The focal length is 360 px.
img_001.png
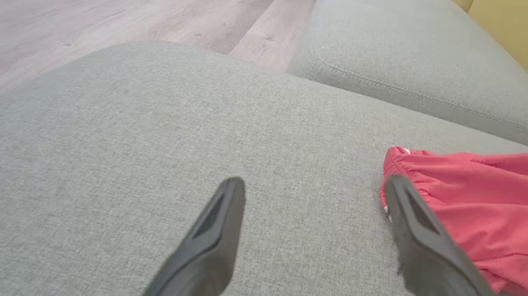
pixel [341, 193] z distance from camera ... 27 centimetres.
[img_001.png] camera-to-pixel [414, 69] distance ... 61 centimetres.
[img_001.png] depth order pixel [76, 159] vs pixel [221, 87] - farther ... Pixel [221, 87].
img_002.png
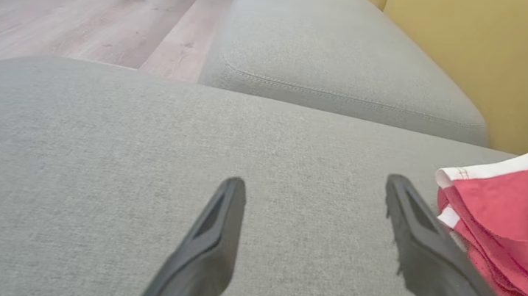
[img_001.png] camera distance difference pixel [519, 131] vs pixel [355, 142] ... 24 centimetres.
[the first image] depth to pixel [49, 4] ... 139 centimetres.
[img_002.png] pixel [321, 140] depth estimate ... 37 centimetres.
